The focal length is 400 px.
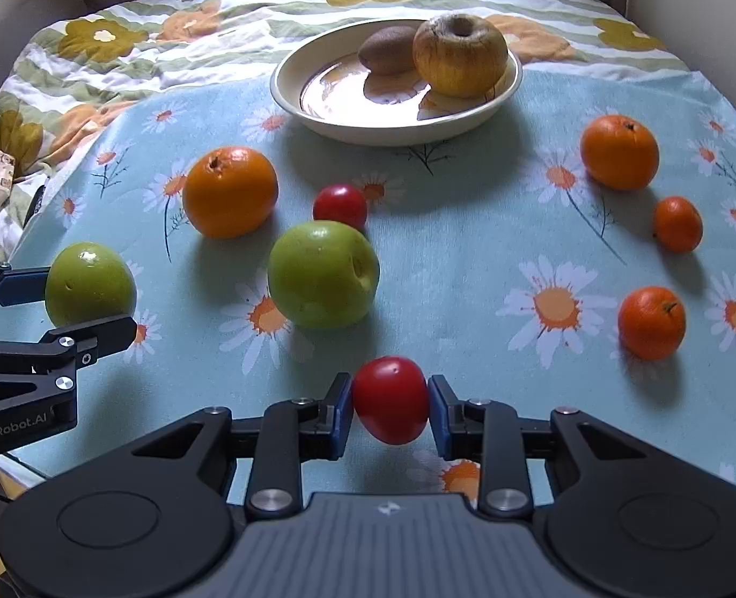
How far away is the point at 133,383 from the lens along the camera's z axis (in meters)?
0.204

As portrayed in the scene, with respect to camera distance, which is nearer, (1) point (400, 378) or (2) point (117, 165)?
(1) point (400, 378)

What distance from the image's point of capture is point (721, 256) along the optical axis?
0.196 m

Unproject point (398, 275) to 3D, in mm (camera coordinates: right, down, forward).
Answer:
(17, -13, 219)

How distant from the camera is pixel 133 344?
0.217 metres

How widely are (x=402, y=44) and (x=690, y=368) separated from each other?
321 millimetres

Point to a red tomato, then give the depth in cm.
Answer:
(390,399), 12.9 cm

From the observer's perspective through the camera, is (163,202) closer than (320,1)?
Yes

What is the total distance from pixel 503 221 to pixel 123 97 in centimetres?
103.2

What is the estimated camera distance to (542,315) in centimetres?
19.7

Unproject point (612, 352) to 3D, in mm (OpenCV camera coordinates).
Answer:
(128, 29, 180)

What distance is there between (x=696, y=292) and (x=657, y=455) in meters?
0.199

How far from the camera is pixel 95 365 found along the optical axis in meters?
0.212

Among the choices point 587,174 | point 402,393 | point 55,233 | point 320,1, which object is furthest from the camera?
point 320,1

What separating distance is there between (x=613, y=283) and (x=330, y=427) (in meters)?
0.187

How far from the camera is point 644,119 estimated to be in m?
0.272

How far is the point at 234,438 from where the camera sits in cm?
9.1

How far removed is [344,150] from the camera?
0.276 metres
